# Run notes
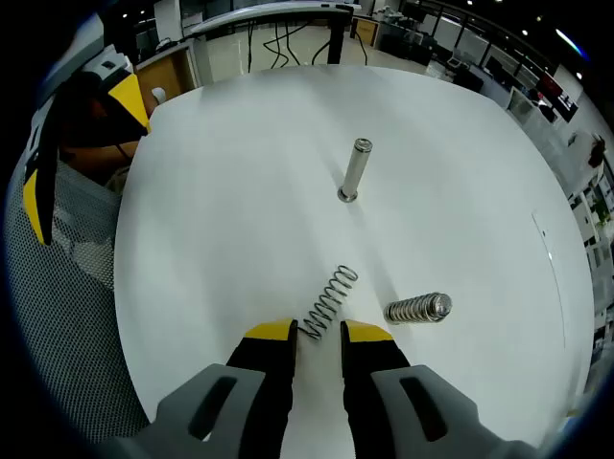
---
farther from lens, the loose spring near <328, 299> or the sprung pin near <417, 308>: loose spring
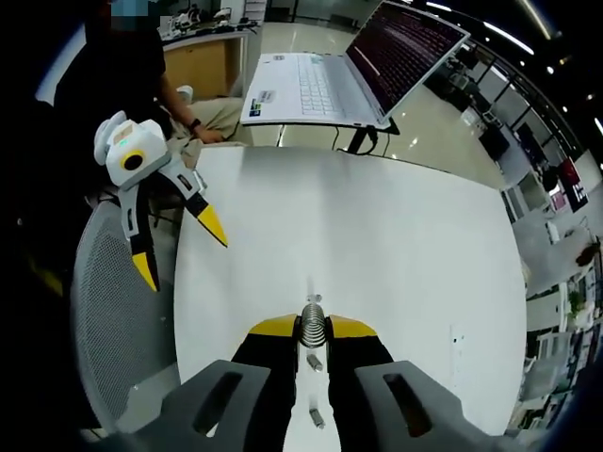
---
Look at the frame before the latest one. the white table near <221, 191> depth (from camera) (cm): 16.6
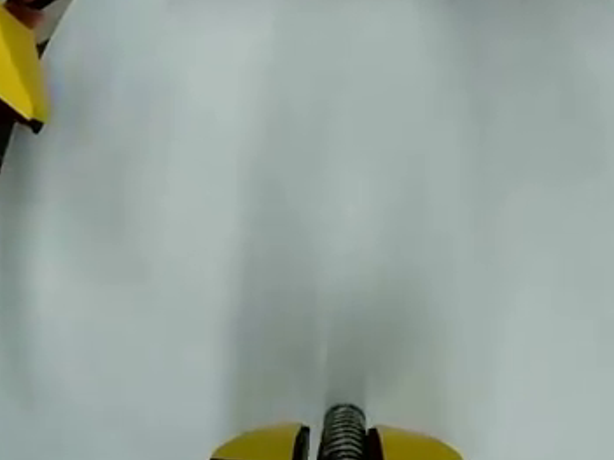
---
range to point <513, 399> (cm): 13.0
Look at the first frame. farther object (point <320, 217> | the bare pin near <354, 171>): point <320, 217>
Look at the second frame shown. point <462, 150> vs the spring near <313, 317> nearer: spring near <313, 317>
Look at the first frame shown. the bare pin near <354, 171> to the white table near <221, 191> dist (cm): 11.5
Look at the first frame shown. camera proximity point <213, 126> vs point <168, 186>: point <168, 186>
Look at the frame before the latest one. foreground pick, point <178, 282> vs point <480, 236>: point <178, 282>
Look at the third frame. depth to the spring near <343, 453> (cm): 9.4
